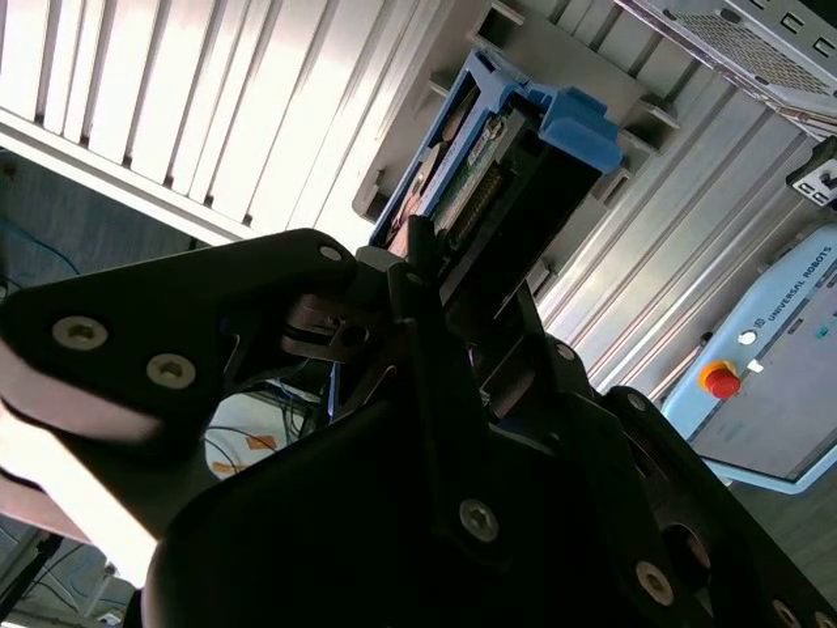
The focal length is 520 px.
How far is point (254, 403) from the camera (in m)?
1.545
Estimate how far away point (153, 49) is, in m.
0.428
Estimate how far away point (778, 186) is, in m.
0.462
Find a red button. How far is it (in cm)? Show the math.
Pixel: (722, 382)
Opposite edges: (711, 373), (734, 396)
Size in pixels = sqrt((734 - 711)^2 + (396 - 373)^2) = 33 px
Actual size: about 3.2 cm
Distance from the camera = focal length * actual size / size in pixels = 520 * 3.2 / 33 = 50.4 cm
